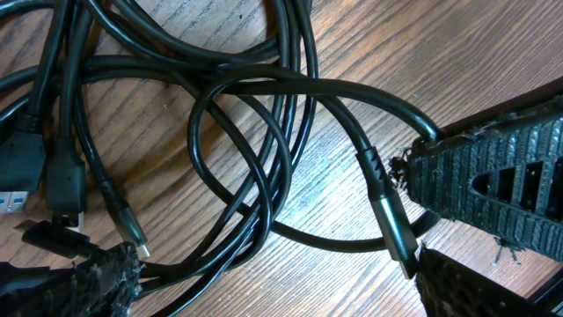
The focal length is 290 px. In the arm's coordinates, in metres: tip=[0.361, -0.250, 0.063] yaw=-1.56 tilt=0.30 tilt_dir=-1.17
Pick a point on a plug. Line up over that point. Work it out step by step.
Plug: at (65, 164)
Going straight down, the gripper lands at: (258, 209)
Error right in the picture ≈ -0.080 m
Error up in the picture ≈ 0.020 m
Picture right, in the arm's axes = (cos(yaw), sin(yaw)) = (cos(-1.56), sin(-1.56)) = (0.011, -1.000)
Picture up, in the arm's axes = (-sin(yaw), cos(yaw)) = (1.000, 0.011)
Move = error right × picture right + error up × picture up = -0.080 × (0.011, -1.000) + 0.020 × (1.000, 0.011) = (0.019, 0.080) m
Target = tip + move = (0.361, -0.250) + (0.019, 0.080) = (0.380, -0.170) m
Distance to move = √(0.019² + 0.080²) = 0.082 m
Lined up before moving (within 0.02 m)? 0.082 ≥ 0.02, so no
